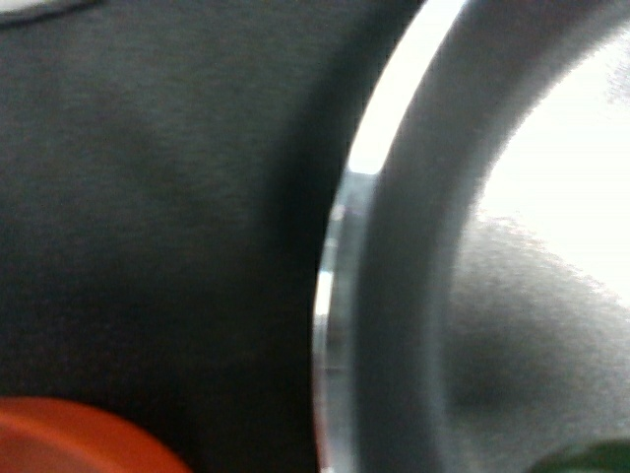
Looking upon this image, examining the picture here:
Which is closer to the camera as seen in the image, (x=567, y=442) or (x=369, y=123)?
(x=369, y=123)

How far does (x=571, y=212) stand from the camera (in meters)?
0.147

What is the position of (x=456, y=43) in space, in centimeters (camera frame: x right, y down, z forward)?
(2.8, -3.8, 11.8)

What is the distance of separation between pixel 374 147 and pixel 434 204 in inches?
1.27

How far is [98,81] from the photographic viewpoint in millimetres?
148

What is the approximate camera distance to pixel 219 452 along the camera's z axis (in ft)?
0.490

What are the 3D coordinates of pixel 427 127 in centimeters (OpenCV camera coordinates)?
(2.3, -2.3, 12.4)

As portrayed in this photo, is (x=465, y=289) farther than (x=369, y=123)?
Yes

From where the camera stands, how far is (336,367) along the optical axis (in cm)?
11.4

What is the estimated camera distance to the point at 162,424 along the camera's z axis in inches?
5.88

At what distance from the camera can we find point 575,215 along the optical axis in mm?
147

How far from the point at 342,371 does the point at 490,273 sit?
0.173ft

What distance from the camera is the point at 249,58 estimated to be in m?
0.148

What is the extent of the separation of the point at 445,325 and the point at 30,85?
4.64 inches

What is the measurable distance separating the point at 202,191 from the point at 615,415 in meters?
0.115

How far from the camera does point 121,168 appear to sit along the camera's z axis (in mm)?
148

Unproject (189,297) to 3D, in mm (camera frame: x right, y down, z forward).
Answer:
(-31, 15, 149)

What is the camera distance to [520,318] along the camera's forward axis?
0.484 feet

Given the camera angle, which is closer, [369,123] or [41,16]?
[369,123]

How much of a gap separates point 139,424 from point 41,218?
0.184 feet

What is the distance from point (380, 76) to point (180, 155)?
53 millimetres
